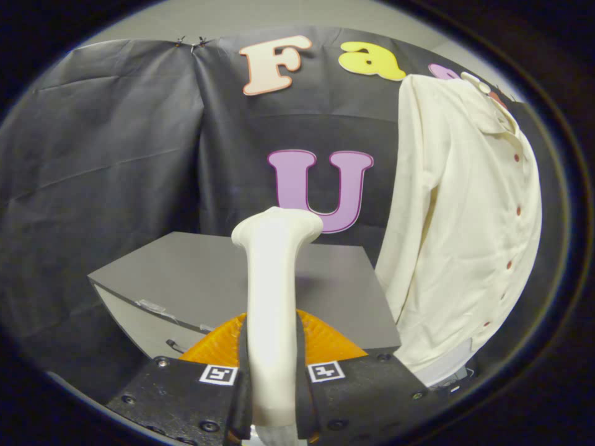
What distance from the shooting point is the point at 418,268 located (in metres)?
0.232

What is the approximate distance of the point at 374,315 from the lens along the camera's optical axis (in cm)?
22.2

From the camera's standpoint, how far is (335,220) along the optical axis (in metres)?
0.653

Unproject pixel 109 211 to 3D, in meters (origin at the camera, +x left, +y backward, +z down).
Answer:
(0.470, -0.348, -0.041)

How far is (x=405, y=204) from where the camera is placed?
0.904 feet

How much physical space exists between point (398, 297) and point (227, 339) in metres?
0.252

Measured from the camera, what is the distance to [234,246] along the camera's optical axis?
429mm

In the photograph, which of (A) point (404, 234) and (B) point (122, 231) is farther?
(B) point (122, 231)

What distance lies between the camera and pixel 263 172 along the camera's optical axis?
0.625 metres

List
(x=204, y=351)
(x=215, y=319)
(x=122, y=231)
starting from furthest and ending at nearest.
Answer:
(x=122, y=231) > (x=215, y=319) > (x=204, y=351)

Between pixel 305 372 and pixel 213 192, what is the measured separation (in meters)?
0.624

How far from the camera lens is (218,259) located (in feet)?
1.188

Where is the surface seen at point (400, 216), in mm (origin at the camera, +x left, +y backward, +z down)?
(-162, -291, -13)

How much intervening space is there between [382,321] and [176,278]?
0.311 metres

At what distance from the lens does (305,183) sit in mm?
624

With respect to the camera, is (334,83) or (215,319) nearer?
(215,319)

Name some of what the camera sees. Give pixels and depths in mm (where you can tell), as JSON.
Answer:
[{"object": "cream shirt", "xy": [462, 217]}, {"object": "long sleeve", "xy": [409, 204], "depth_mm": 261}, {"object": "grey table", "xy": [195, 272], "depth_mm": 301}, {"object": "white garment steamer", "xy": [273, 291]}, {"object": "black cloth wall", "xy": [108, 161], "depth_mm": 325}]

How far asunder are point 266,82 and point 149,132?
15.79 inches
